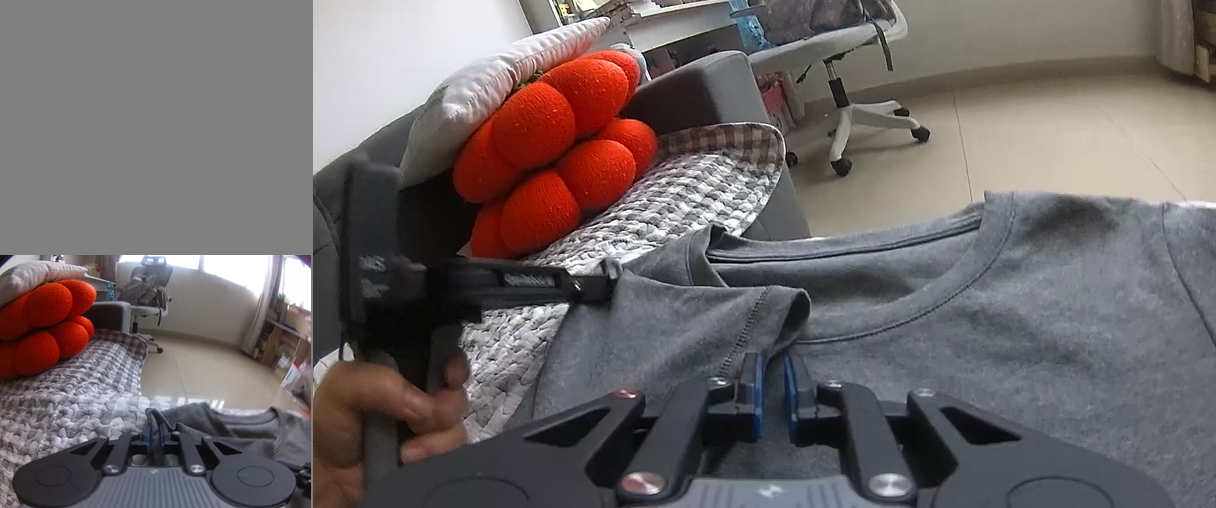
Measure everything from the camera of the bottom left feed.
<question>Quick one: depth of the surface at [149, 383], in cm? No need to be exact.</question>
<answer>about 101 centimeters</answer>
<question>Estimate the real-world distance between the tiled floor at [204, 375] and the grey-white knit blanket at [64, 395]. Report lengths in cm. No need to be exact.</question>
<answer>about 116 centimeters</answer>
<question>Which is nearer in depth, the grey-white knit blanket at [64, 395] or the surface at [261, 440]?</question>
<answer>the surface at [261, 440]</answer>
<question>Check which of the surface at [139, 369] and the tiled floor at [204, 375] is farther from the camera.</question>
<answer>the tiled floor at [204, 375]</answer>
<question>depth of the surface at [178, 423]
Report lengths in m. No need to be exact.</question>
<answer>about 0.16 meters</answer>
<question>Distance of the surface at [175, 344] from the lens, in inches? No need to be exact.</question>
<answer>about 69 inches</answer>
